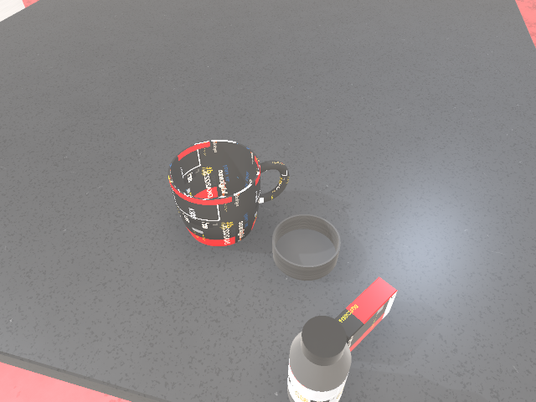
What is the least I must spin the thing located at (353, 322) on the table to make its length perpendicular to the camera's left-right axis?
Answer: 48 deg
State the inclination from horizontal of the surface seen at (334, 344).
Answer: 0 deg
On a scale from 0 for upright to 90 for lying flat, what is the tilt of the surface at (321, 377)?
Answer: 26 deg
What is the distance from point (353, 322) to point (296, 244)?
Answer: 12.5 centimeters
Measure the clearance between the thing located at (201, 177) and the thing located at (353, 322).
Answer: 13.8 centimeters
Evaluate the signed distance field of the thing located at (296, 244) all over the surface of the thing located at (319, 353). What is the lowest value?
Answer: 8.5 centimeters
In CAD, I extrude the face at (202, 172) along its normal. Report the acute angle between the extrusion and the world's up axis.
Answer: 85 deg
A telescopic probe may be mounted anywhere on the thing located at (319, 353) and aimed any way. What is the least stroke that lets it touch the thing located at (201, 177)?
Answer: 14.4 centimeters
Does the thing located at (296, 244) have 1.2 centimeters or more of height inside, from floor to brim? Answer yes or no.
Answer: yes
